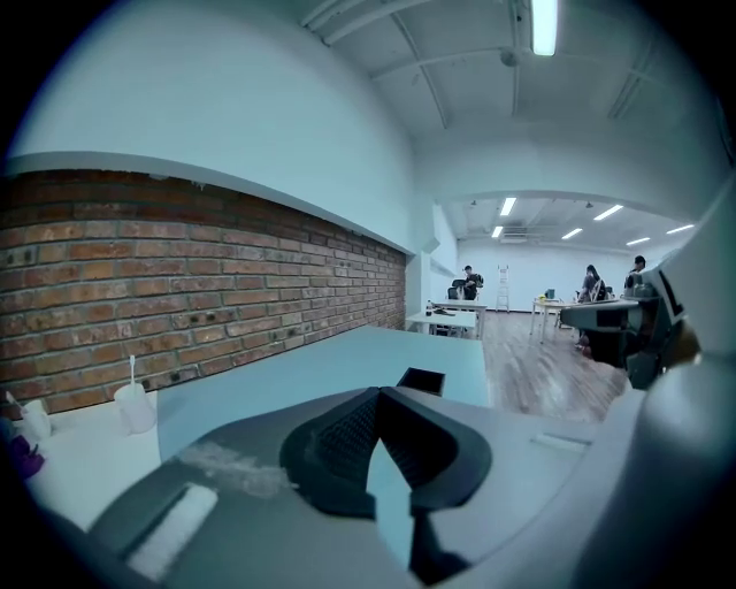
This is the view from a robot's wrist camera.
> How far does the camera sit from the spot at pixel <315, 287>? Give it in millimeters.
approx. 867 mm
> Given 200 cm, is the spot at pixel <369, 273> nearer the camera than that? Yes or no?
yes
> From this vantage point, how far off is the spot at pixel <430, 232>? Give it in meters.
approx. 1.69 m
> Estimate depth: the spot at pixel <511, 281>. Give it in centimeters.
approx. 448 cm
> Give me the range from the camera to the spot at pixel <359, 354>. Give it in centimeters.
approx. 73 cm
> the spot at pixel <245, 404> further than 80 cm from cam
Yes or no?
no
